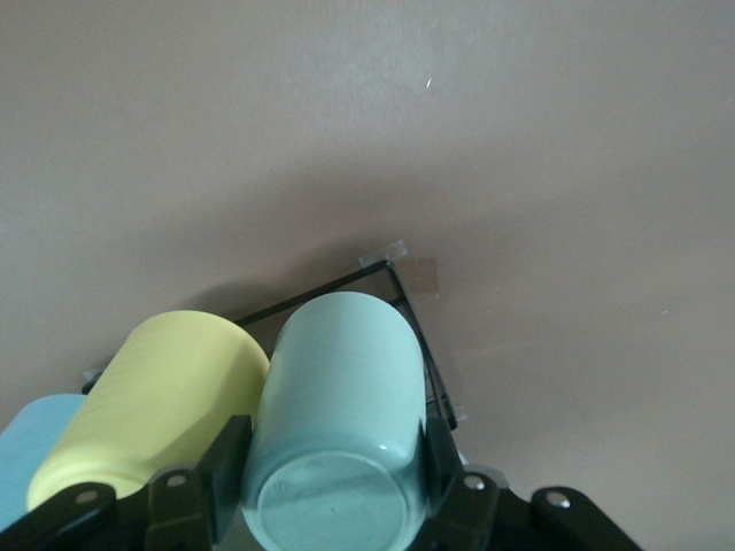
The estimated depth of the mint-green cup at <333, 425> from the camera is 5.4 inches.
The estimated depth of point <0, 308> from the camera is 11.5 inches.
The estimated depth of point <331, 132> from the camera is 10.3 inches.
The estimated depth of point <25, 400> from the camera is 12.3 inches.
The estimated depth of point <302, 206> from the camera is 10.8 inches.
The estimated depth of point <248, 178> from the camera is 10.6 inches.
